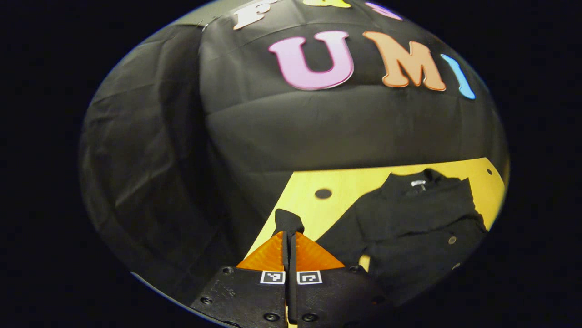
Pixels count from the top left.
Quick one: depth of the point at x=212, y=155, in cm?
62.6
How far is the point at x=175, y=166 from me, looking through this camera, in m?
0.402
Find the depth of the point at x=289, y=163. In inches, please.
23.2
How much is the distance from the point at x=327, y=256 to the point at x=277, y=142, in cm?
50.9
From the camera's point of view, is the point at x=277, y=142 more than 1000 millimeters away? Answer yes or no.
no
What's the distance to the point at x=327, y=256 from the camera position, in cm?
8.4
